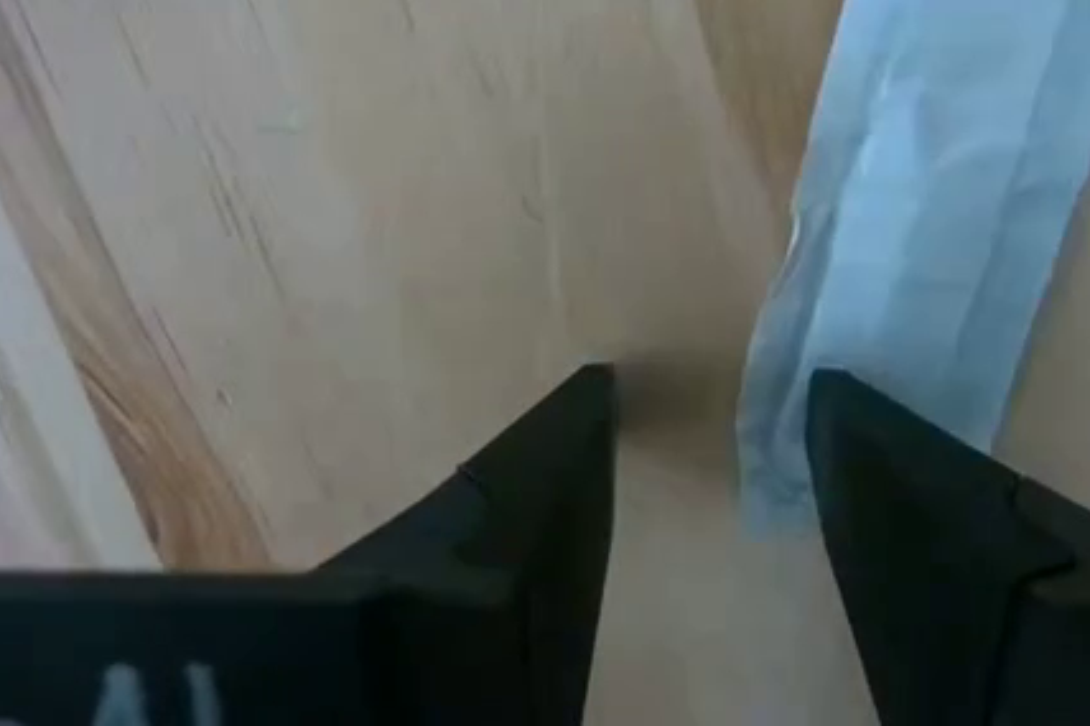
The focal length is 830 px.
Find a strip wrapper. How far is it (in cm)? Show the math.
Pixel: (953, 166)
Opposite edges: (802, 171), (1060, 241)
Size in pixels = sqrt((1060 - 802)**2 + (241 - 171)**2) = 267 px
Physical size ~ 3.4 cm
Depth = focal length * physical size / size in pixels = 830 * 3.4 / 267 = 10.6 cm
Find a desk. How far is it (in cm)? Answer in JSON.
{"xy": [289, 141], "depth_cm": 10.1}
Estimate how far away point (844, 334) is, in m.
0.105
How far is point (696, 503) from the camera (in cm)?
10.8
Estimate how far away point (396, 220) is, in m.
0.103
